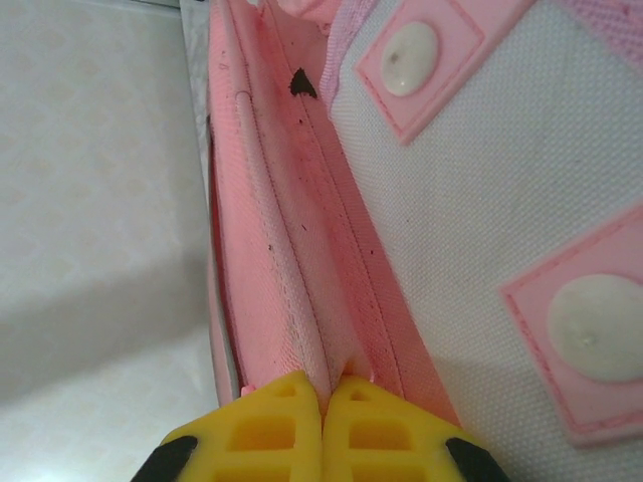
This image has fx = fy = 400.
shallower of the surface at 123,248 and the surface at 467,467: the surface at 467,467
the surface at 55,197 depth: 52.0 centimetres
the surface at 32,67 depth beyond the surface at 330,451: 44.2 centimetres
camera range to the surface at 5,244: 49.0 centimetres
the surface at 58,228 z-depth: 52.3 centimetres
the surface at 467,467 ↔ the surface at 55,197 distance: 60.3 centimetres
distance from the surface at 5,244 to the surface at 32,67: 22.9 centimetres
